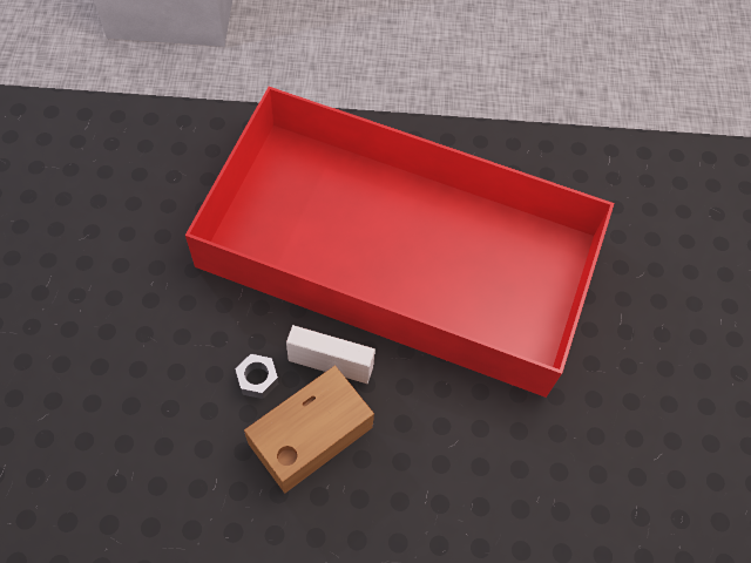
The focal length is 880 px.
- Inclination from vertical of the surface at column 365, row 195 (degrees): 90
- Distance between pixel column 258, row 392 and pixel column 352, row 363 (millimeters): 85
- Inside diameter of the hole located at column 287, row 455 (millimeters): 16
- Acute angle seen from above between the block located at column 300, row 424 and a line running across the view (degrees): 38
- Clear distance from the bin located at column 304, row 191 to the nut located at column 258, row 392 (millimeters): 62
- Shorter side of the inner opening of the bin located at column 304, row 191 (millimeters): 170
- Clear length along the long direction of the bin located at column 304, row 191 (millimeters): 334
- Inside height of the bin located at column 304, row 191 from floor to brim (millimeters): 57
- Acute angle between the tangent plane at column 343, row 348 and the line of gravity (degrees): 90
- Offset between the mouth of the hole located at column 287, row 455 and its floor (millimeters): 11
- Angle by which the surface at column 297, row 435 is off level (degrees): 0
